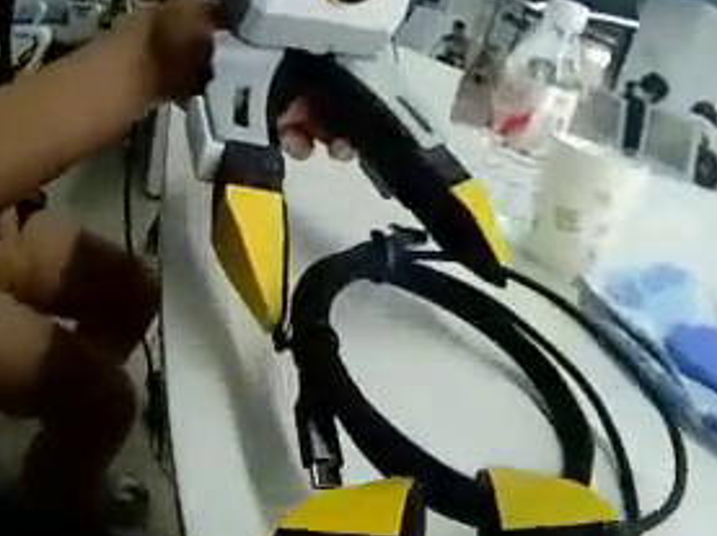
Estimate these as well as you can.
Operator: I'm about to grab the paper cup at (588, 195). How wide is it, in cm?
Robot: Around 6.0 cm, I'd say.
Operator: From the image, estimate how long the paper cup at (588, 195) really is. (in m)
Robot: My estimate is 0.087 m.
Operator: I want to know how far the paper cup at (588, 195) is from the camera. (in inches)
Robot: Close to 13.2 in.
